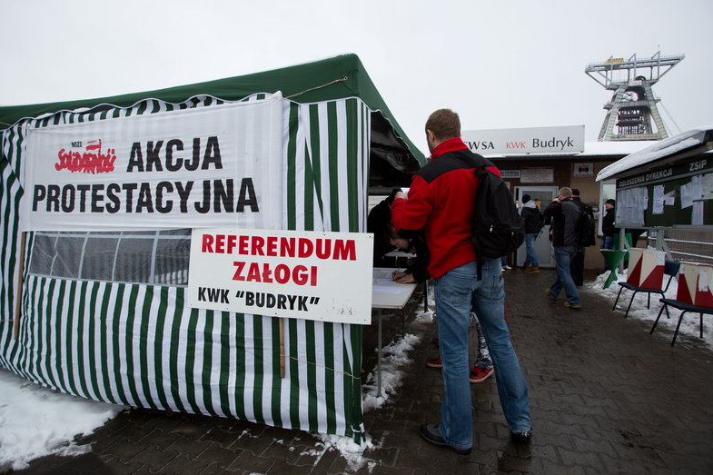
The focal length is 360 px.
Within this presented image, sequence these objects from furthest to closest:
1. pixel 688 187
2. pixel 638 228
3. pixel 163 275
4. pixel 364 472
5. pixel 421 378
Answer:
pixel 638 228 > pixel 688 187 > pixel 421 378 > pixel 163 275 > pixel 364 472

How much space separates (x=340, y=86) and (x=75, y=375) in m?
3.03

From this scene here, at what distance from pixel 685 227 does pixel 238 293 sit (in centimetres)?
591

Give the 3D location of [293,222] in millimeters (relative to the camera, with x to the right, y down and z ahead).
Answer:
(-415, -97, 2392)

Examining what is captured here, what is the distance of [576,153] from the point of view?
372 inches

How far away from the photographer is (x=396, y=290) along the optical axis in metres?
3.15

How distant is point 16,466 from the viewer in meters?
2.22

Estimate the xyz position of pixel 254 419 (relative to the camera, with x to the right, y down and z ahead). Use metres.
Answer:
(-0.70, 1.26, 2.49)

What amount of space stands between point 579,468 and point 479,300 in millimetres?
1116

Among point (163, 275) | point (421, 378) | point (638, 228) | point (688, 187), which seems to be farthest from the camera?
point (638, 228)

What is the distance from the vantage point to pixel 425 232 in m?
2.31

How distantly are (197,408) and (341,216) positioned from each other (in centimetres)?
176

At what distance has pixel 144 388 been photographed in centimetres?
270

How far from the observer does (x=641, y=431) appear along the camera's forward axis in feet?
7.95

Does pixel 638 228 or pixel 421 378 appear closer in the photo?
pixel 421 378

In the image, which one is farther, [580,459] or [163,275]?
[163,275]

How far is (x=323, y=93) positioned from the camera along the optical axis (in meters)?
2.28

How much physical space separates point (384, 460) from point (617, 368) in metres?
2.73

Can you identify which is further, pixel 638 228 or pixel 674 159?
pixel 638 228

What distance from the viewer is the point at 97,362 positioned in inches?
111

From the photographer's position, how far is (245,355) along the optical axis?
250cm

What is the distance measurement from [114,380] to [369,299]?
2.13 metres

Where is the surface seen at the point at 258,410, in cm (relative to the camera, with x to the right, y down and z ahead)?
(-67, 118, 245)
